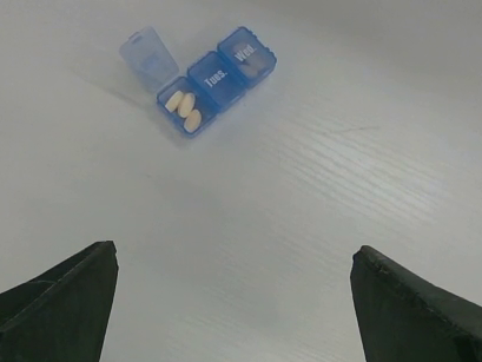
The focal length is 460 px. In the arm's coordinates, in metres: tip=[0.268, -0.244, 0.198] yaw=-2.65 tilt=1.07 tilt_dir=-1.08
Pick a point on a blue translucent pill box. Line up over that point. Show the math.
Blue translucent pill box: at (191, 98)
Going straight down, the gripper lands at: (236, 277)
Error right in the image ≈ -0.032 m
Error up in the image ≈ 0.129 m
Image right, in the arm's axes = (cos(yaw), sin(yaw)) = (cos(-2.65), sin(-2.65)) = (-0.882, -0.472)
Image up, in the arm's axes = (-sin(yaw), cos(yaw)) = (0.472, -0.882)
Move = error right × image right + error up × image up = -0.032 × (-0.882, -0.472) + 0.129 × (0.472, -0.882) = (0.089, -0.099) m
Target = tip + move = (0.268, -0.244) + (0.089, -0.099) = (0.357, -0.343) m
Length of the move = √(0.089² + (-0.099)²) = 0.133 m
Lined up before the move (within 0.02 m)? 0.133 ≥ 0.02, so no
